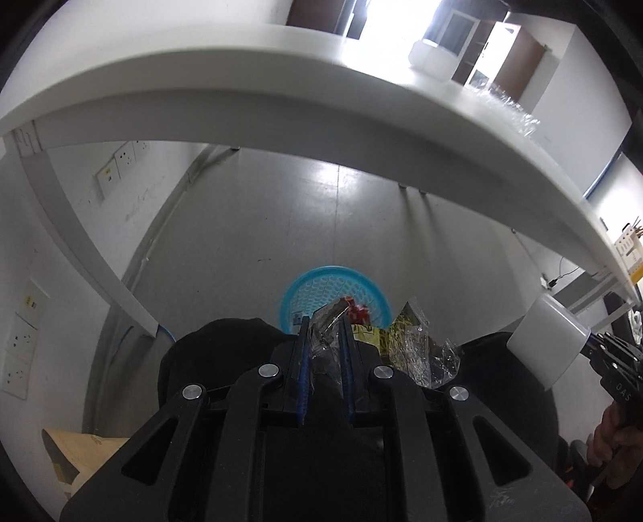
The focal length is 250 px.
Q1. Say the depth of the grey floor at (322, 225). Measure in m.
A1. It's roughly 1.074 m from the lens.

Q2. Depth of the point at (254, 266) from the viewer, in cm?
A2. 87.3 cm from the camera.

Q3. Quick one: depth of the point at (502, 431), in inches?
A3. It's 1.8 in away.

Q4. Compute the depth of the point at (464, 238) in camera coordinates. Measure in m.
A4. I'd estimate 1.356 m.

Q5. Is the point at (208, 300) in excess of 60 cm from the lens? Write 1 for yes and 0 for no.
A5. 1

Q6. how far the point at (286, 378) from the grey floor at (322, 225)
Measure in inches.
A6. I get 40.2 in.

